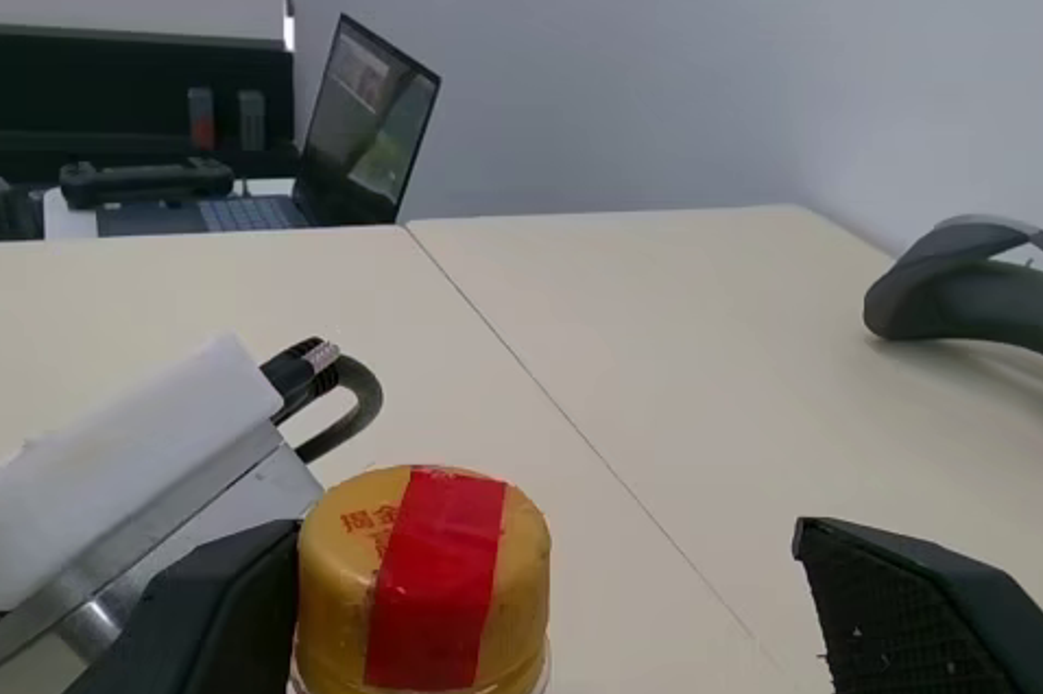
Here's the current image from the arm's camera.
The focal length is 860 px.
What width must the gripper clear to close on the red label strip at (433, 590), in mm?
12 mm
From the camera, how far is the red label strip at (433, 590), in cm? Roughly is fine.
9 cm
